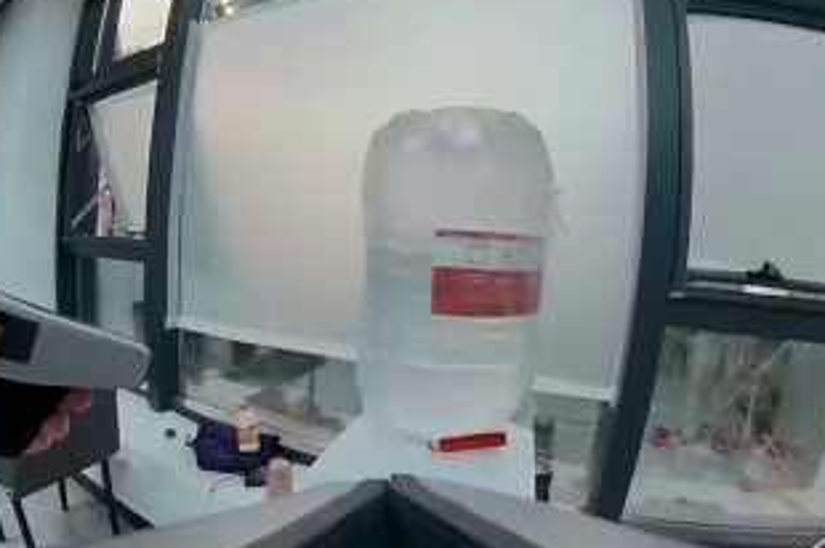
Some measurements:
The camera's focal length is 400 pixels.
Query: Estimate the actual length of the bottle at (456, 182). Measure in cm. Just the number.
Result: 40.2
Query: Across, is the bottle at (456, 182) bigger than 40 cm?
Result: no
